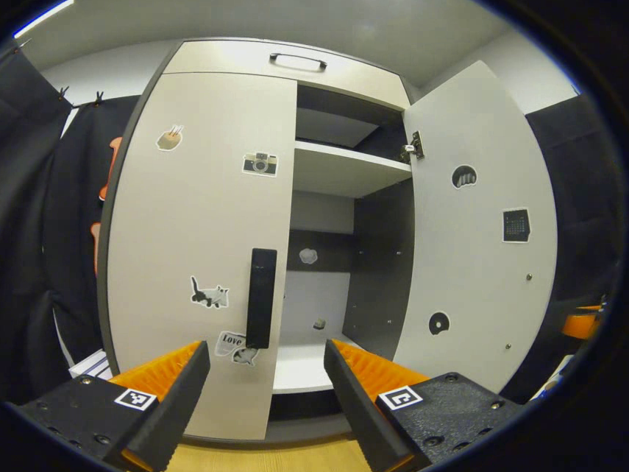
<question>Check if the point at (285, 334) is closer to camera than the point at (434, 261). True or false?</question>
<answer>False</answer>
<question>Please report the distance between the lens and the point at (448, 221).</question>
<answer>Around 34.3 cm</answer>
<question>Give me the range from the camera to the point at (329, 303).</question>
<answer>Around 65.3 cm</answer>
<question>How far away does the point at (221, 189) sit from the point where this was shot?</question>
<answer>Around 30.7 cm</answer>
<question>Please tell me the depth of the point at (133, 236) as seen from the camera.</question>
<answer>Around 25.8 cm</answer>
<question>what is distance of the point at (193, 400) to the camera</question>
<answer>Around 8.6 cm</answer>
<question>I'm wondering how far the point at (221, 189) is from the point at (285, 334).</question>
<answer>Around 50.0 cm</answer>
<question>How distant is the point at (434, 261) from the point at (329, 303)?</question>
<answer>Around 36.8 cm</answer>
